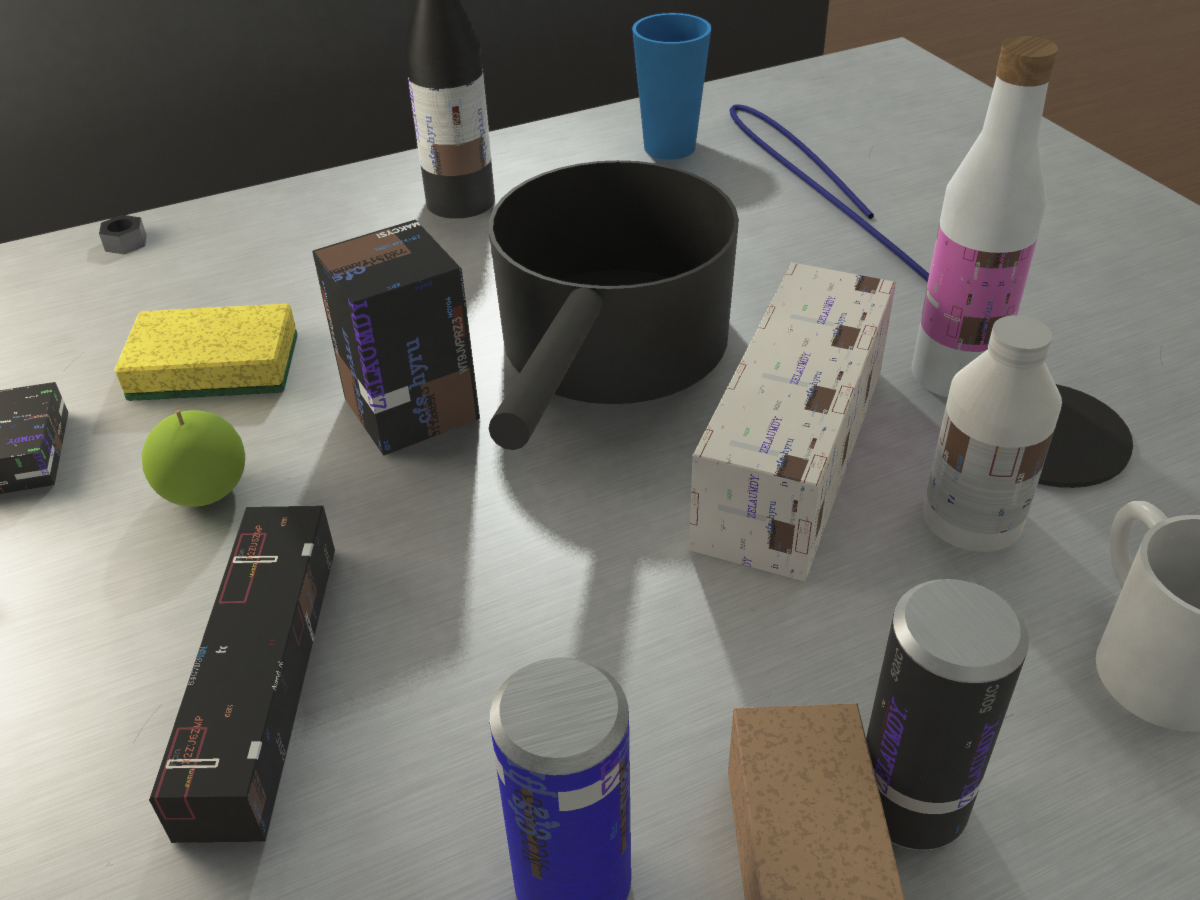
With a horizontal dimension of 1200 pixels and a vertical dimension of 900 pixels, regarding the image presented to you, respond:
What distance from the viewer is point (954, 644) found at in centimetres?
45.0

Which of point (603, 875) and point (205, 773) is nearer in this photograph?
point (603, 875)

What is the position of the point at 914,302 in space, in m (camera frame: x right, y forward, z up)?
(0.237, 0.861, 0.111)

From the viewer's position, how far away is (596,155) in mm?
1051

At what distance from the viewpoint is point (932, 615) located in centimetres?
46.1

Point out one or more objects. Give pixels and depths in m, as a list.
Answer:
- bottle [988,221]: 0.686 m

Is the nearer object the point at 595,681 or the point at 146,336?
the point at 595,681

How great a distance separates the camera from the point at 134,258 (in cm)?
93.7

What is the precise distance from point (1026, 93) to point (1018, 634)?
1.130 ft

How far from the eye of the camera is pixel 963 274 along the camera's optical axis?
0.715m

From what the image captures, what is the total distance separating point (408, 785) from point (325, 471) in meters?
0.245

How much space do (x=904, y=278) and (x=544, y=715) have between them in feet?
1.879

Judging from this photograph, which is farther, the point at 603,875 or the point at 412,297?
the point at 412,297

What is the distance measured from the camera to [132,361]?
2.568ft

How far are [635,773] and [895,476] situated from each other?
10.62 inches

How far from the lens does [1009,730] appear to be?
1.892 ft

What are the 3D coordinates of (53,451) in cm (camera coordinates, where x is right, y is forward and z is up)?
(-35.4, 74.0, -0.1)

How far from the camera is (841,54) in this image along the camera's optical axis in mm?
1207
